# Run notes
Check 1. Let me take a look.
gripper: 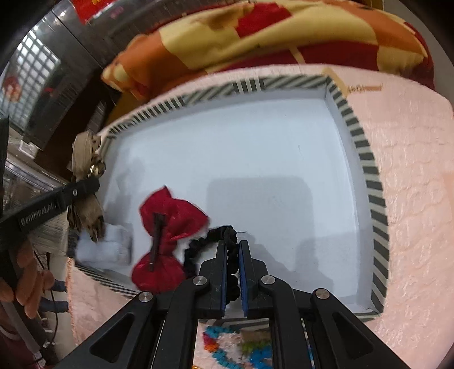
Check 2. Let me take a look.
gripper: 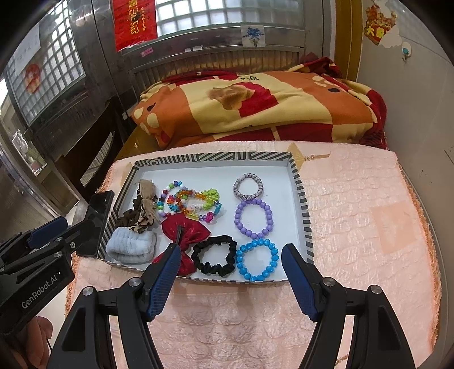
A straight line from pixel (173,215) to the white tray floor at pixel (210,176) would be 10.4 cm long.
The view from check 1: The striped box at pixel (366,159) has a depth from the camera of 10.3 cm.
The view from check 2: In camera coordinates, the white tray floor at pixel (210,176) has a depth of 33.1 cm.
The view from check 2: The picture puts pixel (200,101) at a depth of 32.2 cm.
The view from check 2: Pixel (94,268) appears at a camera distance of 23.9 cm.
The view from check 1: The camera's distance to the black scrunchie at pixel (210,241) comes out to 13.8 cm.
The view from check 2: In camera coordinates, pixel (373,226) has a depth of 23.7 cm.
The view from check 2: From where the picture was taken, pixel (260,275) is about 21.6 cm away.
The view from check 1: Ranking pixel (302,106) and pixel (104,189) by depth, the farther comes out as pixel (104,189).
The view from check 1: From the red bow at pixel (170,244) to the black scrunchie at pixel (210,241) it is 3.9 cm.
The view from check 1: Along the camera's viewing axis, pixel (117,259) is 14.6 cm out.
